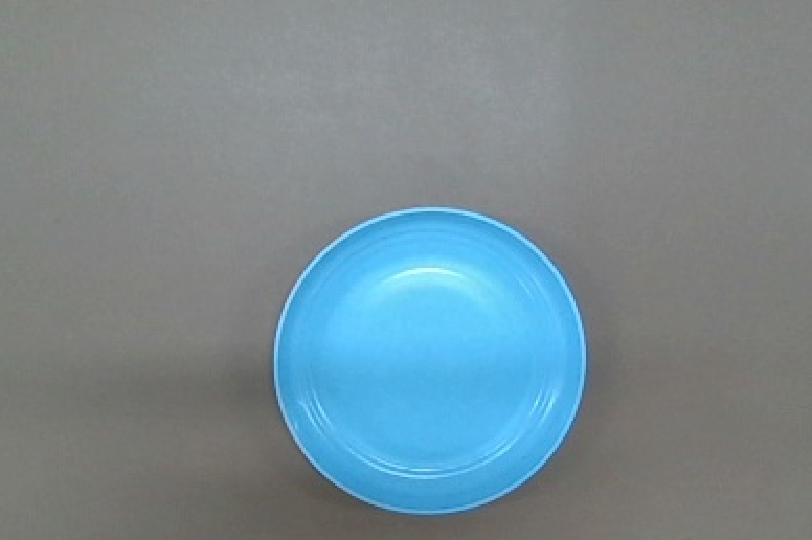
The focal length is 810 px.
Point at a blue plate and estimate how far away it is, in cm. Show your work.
Location: (427, 352)
Edges: (290, 430), (567, 291)
Apparent size = √((567 - 290)² + (430 - 291)²) = 310 px
Real size ≈ 19.6 cm
Distance = focal length · real size / apparent size = 810 · 19.6 / 310 = 51.2 cm
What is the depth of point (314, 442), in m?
0.522
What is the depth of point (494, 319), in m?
0.529
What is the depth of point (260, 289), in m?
0.525
